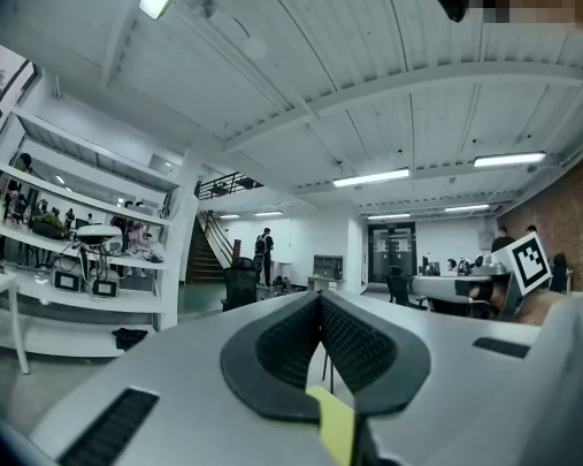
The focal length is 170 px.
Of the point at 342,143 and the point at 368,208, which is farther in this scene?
the point at 368,208

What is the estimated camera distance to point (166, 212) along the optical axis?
195.9cm

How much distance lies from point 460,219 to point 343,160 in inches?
170.06

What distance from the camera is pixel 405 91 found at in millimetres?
984

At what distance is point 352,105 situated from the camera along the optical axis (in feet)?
4.23

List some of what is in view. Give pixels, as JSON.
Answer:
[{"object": "yellow cloth", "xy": [334, 429]}]

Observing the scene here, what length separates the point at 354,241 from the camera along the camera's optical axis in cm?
463.6

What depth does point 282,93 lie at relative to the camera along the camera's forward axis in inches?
58.47

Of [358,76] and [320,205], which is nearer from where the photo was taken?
[358,76]

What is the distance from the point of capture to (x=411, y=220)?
4.46m

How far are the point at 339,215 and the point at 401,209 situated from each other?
177.2 centimetres

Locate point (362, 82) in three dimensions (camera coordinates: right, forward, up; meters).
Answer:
(0.637, 1.177, 1.421)

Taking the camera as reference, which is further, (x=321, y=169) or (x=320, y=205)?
(x=320, y=205)

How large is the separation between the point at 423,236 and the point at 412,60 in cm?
480.9

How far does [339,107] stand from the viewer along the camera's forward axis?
135.0 centimetres

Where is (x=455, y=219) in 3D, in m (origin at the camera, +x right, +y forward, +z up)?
(4.790, 3.740, 0.264)

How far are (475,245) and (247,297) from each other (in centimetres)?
594.2

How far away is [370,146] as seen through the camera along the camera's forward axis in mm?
2124
